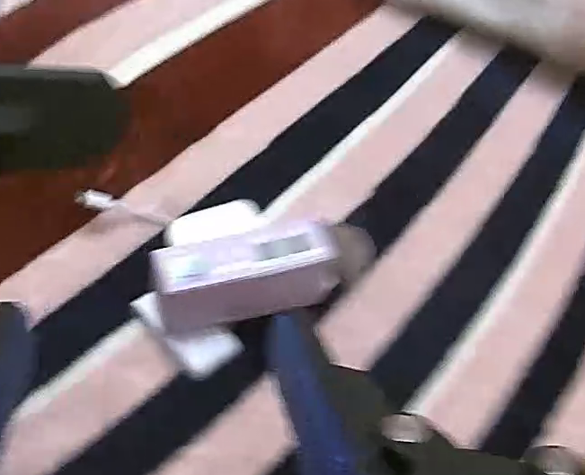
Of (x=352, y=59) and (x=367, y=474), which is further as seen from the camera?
(x=352, y=59)

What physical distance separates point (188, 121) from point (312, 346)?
274 mm

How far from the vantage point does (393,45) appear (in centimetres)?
41.7

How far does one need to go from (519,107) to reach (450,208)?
0.126 meters

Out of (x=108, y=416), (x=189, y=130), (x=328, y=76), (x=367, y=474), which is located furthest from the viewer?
(x=328, y=76)

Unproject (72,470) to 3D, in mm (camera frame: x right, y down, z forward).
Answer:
(-98, 115, 234)

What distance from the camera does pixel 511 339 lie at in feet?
0.966

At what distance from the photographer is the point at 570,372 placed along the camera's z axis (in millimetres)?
287

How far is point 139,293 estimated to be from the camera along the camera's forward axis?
0.288 meters

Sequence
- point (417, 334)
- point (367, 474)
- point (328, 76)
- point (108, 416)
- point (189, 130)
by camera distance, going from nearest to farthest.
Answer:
point (367, 474) → point (108, 416) → point (417, 334) → point (189, 130) → point (328, 76)

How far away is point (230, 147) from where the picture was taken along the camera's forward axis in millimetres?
345

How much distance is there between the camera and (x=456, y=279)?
12.29 inches

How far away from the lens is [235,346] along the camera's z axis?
0.275 meters

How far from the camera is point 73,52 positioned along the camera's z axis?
1.239 ft

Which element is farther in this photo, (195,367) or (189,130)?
(189,130)

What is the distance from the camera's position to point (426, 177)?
350 mm

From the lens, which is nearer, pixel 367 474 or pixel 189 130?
pixel 367 474

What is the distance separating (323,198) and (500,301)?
0.123m

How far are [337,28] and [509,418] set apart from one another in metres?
0.311

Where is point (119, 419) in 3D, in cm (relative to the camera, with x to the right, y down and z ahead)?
(-8.0, 9.1, 25.2)

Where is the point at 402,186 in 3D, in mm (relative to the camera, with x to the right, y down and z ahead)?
(70, -30, 344)

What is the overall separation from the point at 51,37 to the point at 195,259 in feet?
0.840

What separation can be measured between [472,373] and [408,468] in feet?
0.741
